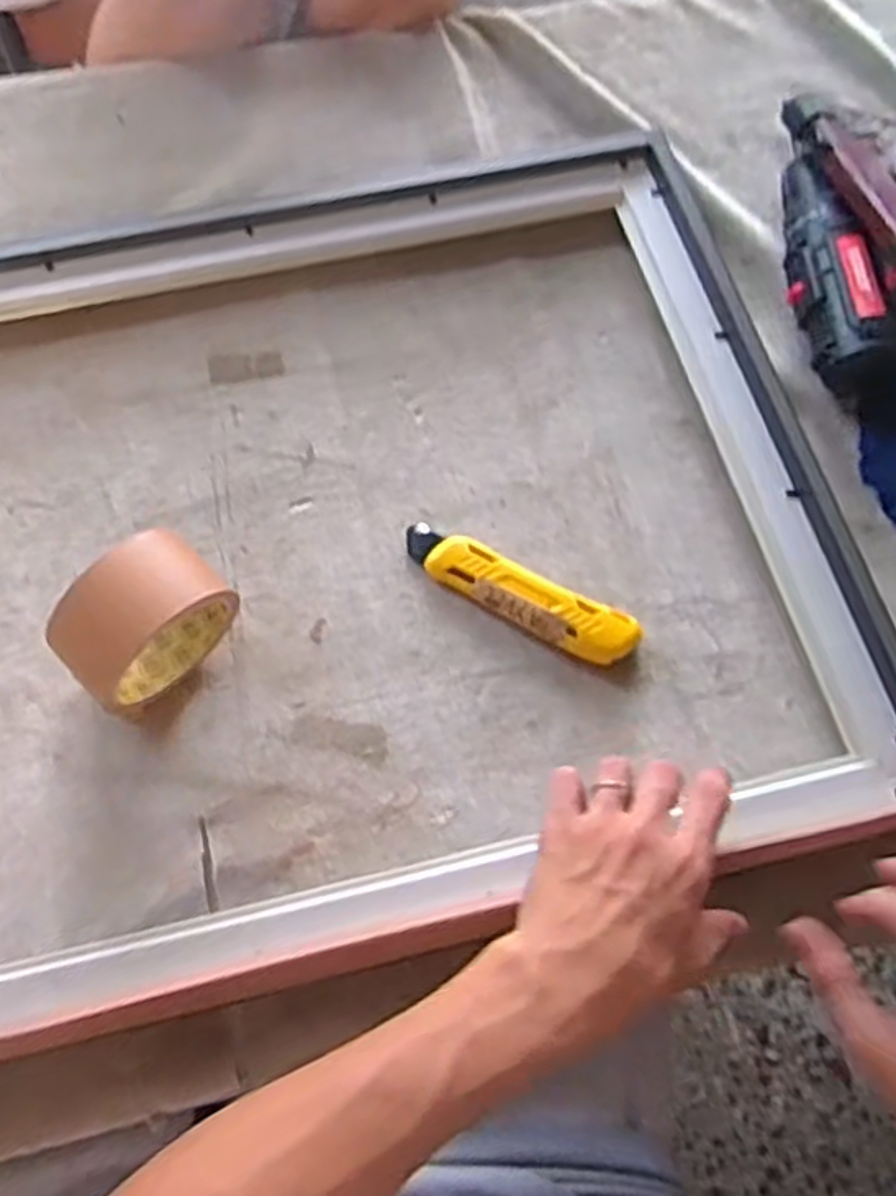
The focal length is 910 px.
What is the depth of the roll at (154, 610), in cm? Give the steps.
Opposite edges: (74, 679), (202, 556)
True span ≈ 9.7 cm
Apparent span = √((202 − 74)² + (679 − 556)²) = 178 px
Depth = focal length × true span / apparent span = 910 × 9.7 / 178 = 49.6 cm
